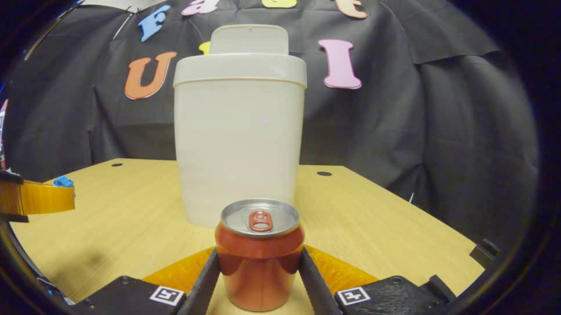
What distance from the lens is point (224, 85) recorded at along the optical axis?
221 millimetres

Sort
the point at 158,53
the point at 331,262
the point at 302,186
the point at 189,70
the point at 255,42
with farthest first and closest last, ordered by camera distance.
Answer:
the point at 158,53
the point at 302,186
the point at 255,42
the point at 189,70
the point at 331,262

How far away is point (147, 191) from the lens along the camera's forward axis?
37.0 cm

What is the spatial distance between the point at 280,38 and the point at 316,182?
0.47 meters

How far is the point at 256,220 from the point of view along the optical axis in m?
0.12

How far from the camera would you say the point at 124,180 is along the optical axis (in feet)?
1.37

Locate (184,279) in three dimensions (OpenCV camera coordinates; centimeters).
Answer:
(-5.5, 8.2, 7.5)

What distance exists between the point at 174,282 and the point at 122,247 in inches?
7.61

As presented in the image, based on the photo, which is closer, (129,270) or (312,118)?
(129,270)

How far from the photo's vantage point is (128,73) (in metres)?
0.64

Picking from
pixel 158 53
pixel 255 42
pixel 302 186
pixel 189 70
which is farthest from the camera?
pixel 158 53

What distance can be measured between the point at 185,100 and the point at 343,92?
0.65m

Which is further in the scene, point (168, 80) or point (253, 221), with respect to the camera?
point (168, 80)

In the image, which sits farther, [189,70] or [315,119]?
[315,119]

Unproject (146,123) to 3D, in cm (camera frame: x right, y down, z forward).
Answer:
(-62.0, -19.7, 68.9)

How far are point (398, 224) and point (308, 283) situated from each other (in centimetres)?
29.6

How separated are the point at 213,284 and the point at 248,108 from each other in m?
0.22

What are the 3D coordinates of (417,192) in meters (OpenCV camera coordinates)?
(0.680, 0.174, 0.702)

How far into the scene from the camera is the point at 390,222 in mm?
298

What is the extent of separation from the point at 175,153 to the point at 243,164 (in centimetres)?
64.2

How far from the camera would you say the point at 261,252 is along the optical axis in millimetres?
96

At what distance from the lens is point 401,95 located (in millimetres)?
674

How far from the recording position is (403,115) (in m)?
0.69
